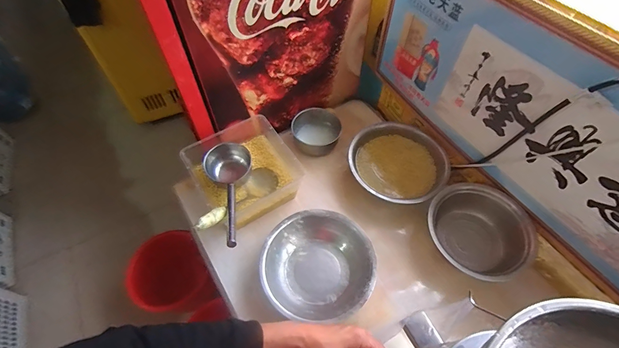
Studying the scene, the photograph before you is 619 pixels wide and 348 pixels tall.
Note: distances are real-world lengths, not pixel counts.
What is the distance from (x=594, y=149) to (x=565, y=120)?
8.6 centimetres

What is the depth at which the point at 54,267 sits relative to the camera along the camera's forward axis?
1.50m

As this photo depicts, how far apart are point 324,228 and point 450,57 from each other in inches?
24.32

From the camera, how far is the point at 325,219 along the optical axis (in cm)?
96.0

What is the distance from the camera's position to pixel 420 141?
1.14 meters

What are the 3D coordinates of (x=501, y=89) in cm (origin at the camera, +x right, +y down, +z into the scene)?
(50.5, -22.2, 85.5)

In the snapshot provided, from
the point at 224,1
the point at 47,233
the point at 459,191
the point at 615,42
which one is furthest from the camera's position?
the point at 47,233

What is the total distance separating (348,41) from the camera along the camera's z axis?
3.611 ft

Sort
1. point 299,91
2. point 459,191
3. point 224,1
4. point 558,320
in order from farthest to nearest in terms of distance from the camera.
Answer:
point 299,91 → point 459,191 → point 224,1 → point 558,320

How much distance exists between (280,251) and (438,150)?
0.62m

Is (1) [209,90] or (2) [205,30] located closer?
(2) [205,30]

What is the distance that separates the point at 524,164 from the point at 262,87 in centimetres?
81.1

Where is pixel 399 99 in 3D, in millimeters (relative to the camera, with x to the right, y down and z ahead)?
(351, -291, 1265)

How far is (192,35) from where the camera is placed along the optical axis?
84.8 cm

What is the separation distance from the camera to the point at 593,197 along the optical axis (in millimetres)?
777

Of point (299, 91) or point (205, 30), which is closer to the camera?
point (205, 30)

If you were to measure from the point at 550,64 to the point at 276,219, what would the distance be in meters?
0.82

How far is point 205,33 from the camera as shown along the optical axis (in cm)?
84.9

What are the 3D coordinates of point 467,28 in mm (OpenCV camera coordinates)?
(421, -386, 864)

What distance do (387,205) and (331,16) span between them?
2.015 feet

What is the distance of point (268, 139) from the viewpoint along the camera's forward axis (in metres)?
1.11

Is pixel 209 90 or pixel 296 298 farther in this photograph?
pixel 209 90

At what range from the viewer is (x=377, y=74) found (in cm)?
132.5
